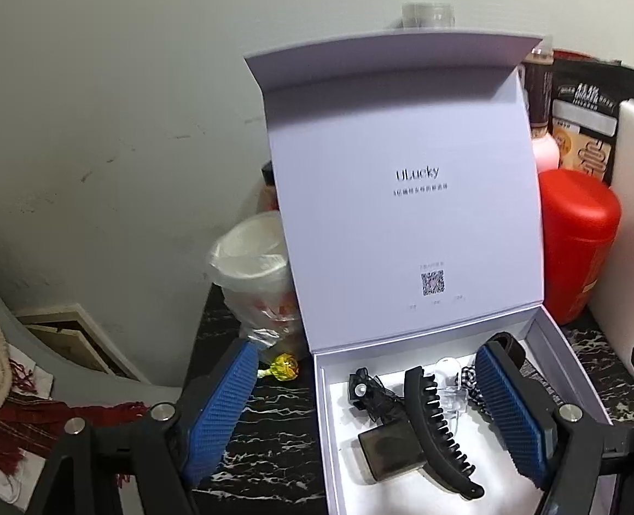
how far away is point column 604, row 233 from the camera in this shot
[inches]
about 8.5 inches
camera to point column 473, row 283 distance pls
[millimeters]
about 265 millimeters
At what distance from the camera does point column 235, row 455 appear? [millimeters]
about 278 millimeters
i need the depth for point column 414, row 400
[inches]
about 9.7 inches
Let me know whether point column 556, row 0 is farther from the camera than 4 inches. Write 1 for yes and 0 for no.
1
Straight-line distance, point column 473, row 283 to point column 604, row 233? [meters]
about 0.135 meters
